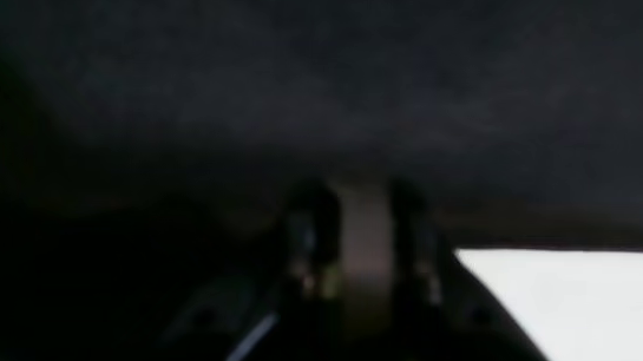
distance from camera to the surface at (611,156)? No need to be exact.
207 millimeters
The surface at (260,149) is how far from the surface at (509,5)? No need to be exact.
89 millimeters
Give the depth of the surface at (561,342) relative to the camera. No need to be exact.
202 millimeters
What is the depth value of the surface at (260,149)? No need to be exact.
188 millimeters
